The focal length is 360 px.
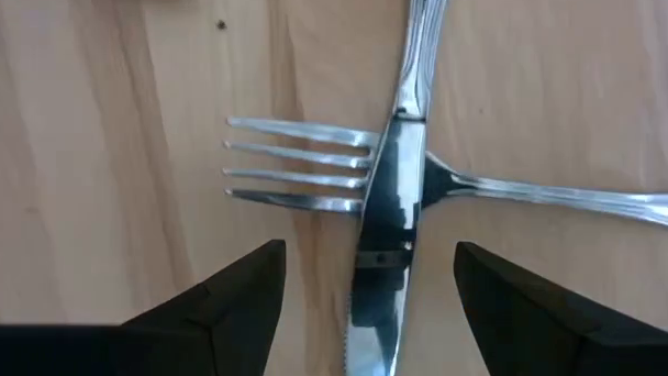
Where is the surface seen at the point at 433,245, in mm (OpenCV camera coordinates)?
(34, 20, 121)

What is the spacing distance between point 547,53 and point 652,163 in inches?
2.05

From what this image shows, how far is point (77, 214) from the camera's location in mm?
122

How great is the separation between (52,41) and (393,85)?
4.51 inches

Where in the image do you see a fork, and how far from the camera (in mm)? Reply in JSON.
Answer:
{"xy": [353, 136], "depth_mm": 118}

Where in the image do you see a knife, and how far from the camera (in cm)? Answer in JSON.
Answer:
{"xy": [383, 222], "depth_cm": 11.7}

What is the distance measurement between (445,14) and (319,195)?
2.89 inches

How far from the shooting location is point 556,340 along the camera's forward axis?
64mm

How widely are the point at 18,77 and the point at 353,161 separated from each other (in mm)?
115

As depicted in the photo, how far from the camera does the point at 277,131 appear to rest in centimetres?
11.9

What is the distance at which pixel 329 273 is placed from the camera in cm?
12.2

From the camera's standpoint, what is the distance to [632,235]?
12.0cm

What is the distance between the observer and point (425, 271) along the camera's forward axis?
12.1cm

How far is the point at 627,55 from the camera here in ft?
0.39

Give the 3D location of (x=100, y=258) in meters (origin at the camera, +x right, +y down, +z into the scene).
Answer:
(-0.080, 0.024, 0.122)

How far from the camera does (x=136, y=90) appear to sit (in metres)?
0.12
